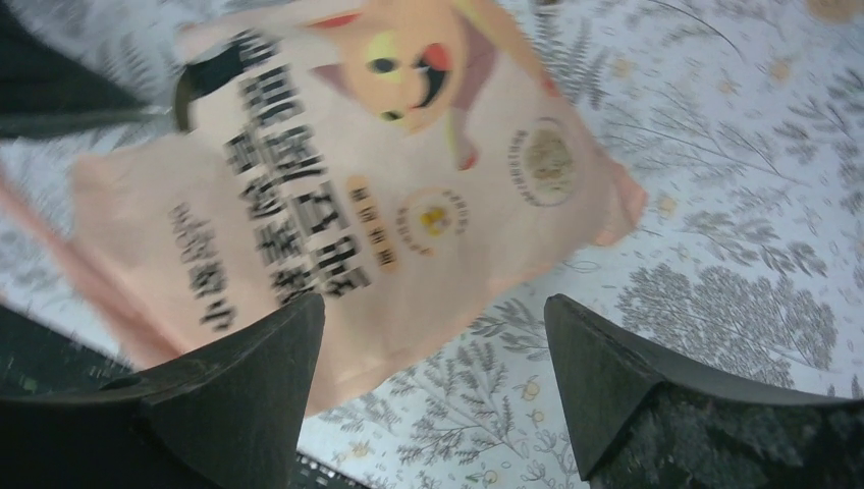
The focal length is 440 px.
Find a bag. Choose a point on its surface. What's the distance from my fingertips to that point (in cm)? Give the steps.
Where the fingertips would meet: pixel (433, 303), depth ~ 14.9 cm
Bag: pixel (388, 177), depth ~ 22.7 cm
Ahead = object depth - fingertip depth = 22.7 - 14.9 = 7.8 cm
Right of the fingertips ~ -2.4 cm
Down from the fingertips ~ -5.5 cm
Straight-line distance = sqrt(ahead**2 + right**2 + down**2) = sqrt(7.8**2 + (-2.4)**2 + (-5.5)**2) = 9.8 cm
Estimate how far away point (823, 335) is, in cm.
31.2
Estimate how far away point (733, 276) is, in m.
0.316
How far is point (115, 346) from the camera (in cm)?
32.8
